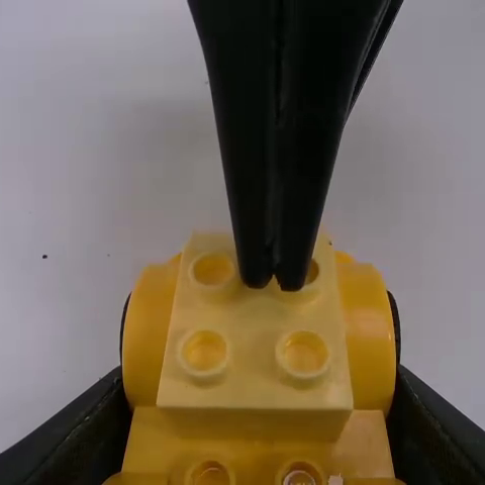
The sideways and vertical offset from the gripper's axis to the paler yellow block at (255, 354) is 0.0 inches left and 1.1 inches up.
